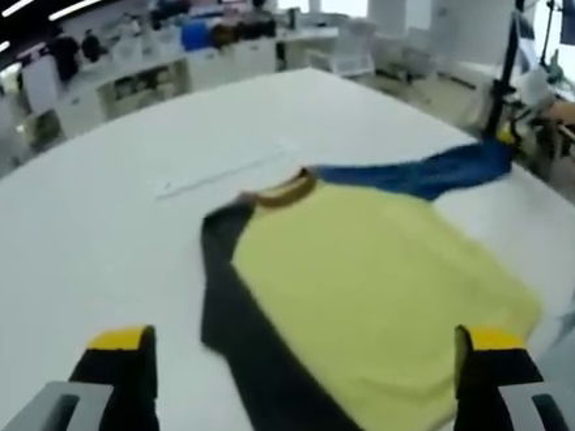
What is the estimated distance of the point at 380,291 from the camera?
0.992 feet

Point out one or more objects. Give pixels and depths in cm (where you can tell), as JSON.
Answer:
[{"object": "garment", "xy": [365, 298], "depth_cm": 29.9}, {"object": "white table", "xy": [45, 259]}, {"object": "dark sleeve", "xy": [267, 389], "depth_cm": 22.2}, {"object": "thin white strip", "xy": [221, 174], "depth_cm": 50.1}, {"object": "blue sleeve", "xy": [437, 174], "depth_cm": 46.4}, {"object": "brownish collar", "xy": [286, 190], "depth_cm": 44.0}]

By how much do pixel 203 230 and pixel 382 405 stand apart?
0.308 m

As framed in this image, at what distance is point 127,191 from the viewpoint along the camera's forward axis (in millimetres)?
482

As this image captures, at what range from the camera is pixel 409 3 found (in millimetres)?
2720

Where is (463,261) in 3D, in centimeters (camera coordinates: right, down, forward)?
(23.6, 6.4, 31.7)

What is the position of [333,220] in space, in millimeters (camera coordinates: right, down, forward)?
(66, 7, 395)

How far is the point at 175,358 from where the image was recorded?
254mm

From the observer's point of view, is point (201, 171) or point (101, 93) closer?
point (201, 171)

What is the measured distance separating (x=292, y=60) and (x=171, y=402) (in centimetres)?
356.4

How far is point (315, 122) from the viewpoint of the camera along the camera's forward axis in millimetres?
652

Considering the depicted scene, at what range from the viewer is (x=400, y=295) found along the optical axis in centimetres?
29.5

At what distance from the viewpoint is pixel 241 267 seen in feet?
1.121

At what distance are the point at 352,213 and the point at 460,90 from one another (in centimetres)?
431.2

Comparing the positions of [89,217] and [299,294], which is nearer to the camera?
[299,294]

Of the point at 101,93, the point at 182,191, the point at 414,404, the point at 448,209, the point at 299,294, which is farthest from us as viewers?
the point at 101,93

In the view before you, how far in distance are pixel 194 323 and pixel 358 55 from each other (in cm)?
239.8

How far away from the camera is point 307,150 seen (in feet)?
1.800
